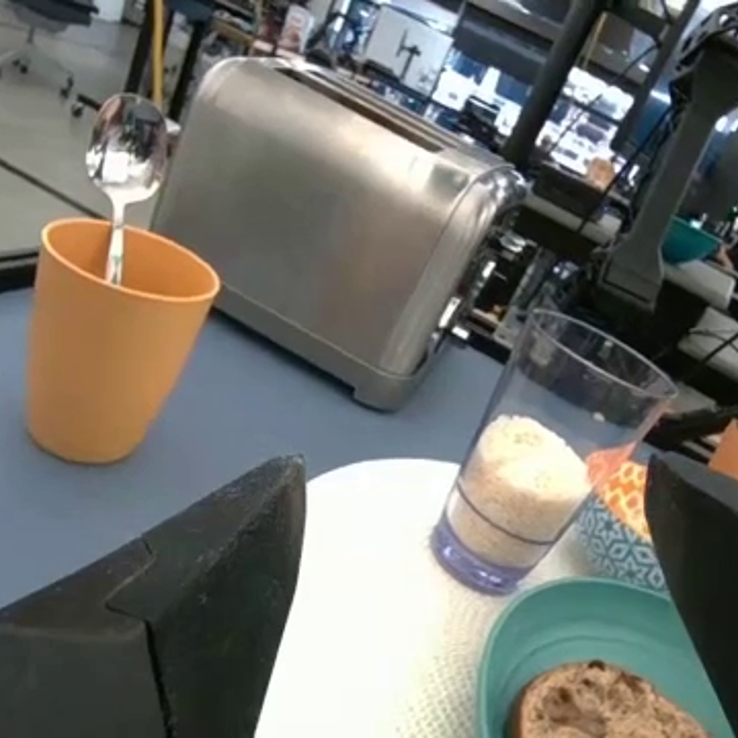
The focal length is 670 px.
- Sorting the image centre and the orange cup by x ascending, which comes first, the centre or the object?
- The object
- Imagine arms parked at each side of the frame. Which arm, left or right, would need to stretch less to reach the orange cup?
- Left
